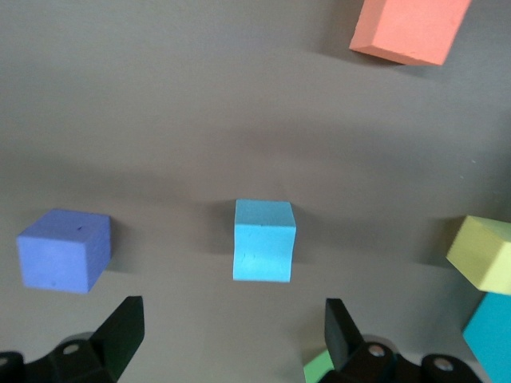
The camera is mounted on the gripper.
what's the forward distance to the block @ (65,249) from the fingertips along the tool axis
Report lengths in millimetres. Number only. 128
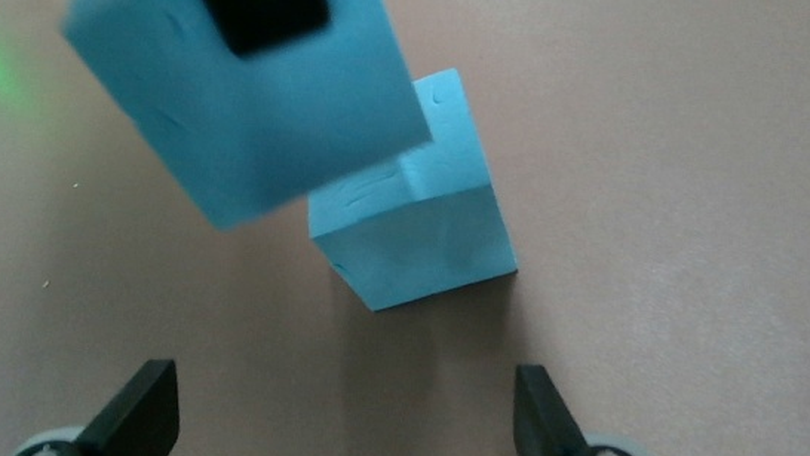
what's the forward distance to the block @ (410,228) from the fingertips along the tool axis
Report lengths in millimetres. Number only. 35
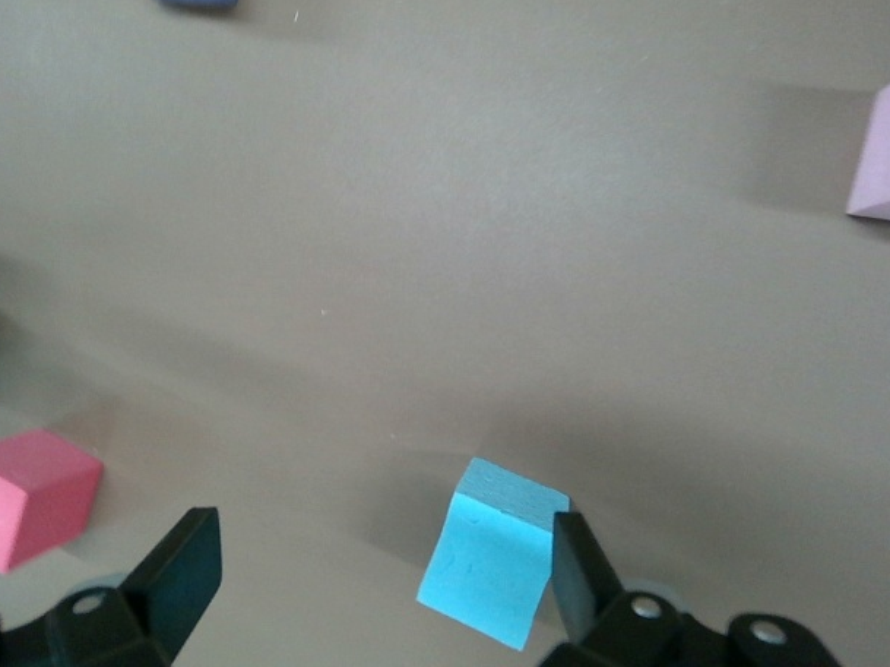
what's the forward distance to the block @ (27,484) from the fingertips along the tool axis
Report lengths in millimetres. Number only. 187
